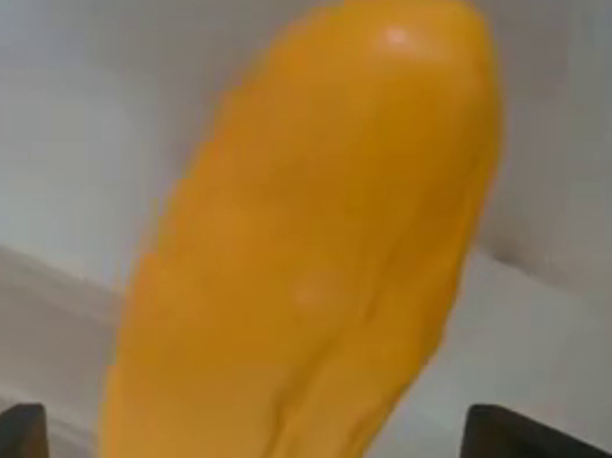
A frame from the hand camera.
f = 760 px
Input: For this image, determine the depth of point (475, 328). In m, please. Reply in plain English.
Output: The estimated depth of point (475, 328) from the camera is 0.169 m.
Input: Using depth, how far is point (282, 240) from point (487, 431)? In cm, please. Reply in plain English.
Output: Straight-line distance, point (282, 240) to point (487, 431): 3.8 cm.
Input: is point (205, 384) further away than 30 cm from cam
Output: No
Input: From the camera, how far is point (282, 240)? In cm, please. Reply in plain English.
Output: The distance from the camera to point (282, 240) is 10.6 cm.
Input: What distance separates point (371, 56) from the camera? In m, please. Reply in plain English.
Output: Point (371, 56) appears at a camera distance of 0.099 m.
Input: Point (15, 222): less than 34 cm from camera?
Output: Yes
